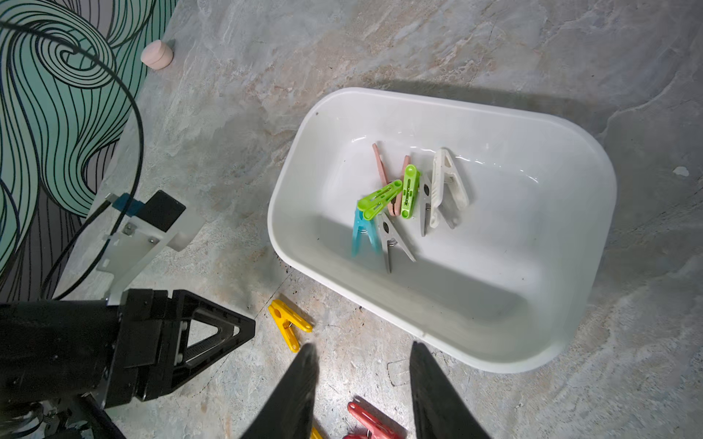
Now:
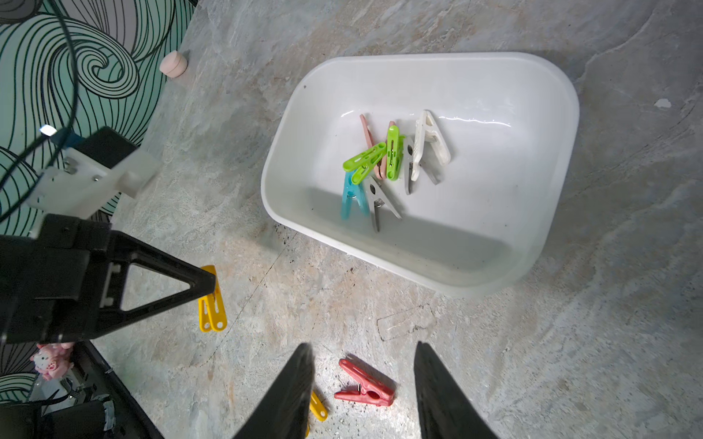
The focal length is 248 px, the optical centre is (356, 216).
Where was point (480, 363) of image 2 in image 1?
[493, 417]
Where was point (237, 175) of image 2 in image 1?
[233, 191]
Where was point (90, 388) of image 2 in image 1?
[64, 413]
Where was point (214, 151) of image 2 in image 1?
[206, 160]
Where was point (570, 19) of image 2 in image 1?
[593, 68]
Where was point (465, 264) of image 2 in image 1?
[480, 315]
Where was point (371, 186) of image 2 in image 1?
[384, 223]
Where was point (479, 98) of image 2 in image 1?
[503, 147]
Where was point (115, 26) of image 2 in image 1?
[87, 6]
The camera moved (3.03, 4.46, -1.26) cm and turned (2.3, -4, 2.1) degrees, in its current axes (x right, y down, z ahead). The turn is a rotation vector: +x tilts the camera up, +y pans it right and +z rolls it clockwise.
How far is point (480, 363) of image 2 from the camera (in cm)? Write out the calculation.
In image 1: (493, 417)
Lens distortion: small, but non-square pixels can throw off triangulation
Depth ≈ 19.5 cm
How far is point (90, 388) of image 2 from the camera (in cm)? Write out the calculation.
In image 1: (64, 413)
Lens distortion: small, but non-square pixels can throw off triangulation
Depth ≈ 38.7 cm
